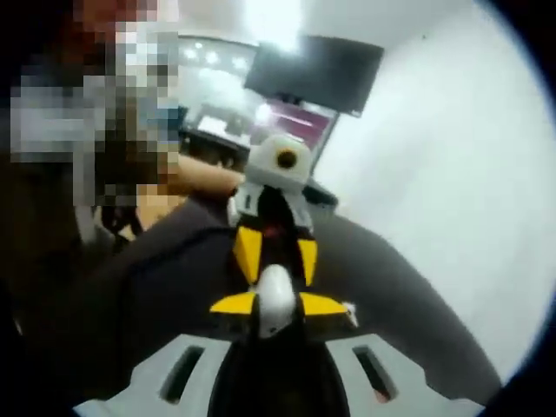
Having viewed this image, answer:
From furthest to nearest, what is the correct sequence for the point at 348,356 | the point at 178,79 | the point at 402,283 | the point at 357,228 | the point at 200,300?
1. the point at 178,79
2. the point at 357,228
3. the point at 402,283
4. the point at 200,300
5. the point at 348,356

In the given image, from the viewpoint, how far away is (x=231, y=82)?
2.09 metres

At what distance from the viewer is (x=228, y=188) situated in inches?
12.30

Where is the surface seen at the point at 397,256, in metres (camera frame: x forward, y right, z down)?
(0.537, 0.422, 0.169)

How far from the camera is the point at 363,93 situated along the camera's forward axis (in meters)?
0.51

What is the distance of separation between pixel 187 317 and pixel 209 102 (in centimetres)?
273.7

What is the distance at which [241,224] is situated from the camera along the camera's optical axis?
0.553ft

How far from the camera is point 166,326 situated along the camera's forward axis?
85mm

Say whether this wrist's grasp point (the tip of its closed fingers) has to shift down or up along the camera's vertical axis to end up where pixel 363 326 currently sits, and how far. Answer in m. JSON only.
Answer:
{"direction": "down", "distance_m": 0.077}

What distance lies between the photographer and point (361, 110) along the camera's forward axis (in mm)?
538

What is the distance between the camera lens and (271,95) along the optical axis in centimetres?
78.2

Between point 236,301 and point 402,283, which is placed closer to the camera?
point 236,301

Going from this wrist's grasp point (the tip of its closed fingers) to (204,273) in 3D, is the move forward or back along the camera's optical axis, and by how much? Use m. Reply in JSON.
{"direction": "forward", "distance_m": 0.024}

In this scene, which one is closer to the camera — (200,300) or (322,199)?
(200,300)

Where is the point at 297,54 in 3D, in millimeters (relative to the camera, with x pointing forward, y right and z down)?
(622, 89, -716)

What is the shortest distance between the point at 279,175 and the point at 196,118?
8.568 feet

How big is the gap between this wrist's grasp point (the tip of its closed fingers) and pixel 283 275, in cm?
1.5

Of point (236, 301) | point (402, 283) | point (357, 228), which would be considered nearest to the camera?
point (236, 301)

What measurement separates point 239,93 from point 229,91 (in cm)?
14.4

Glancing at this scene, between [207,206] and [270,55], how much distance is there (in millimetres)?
897

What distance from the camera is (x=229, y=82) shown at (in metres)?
2.09

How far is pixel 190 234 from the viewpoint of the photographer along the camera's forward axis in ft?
0.64

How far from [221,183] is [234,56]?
2.77 m

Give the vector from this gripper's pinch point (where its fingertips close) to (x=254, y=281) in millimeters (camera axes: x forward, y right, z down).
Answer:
(13, -31, 4)

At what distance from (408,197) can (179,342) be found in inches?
34.37

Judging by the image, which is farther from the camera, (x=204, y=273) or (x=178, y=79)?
(x=178, y=79)

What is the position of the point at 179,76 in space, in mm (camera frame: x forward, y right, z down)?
(1939, -1503, -2024)
